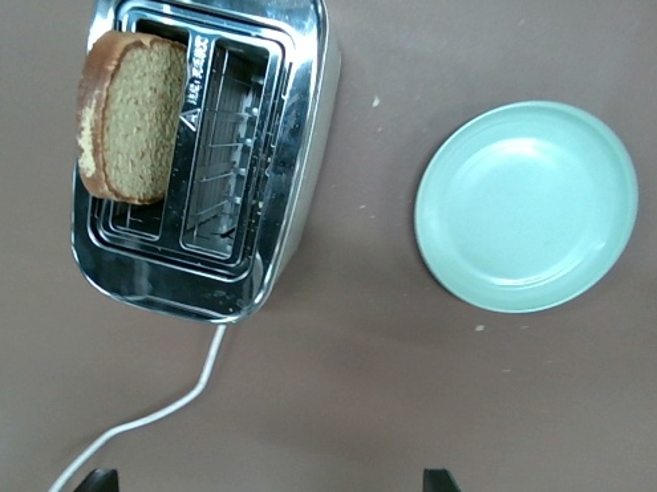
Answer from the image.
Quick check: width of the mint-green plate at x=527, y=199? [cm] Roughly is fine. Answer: Just about 20 centimetres.
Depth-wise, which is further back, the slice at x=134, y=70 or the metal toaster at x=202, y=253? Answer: That's the metal toaster.
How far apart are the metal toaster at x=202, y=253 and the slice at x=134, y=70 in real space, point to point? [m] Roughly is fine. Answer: Around 0.12 metres.
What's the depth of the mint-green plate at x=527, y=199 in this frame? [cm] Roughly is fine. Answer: Approximately 50 centimetres.
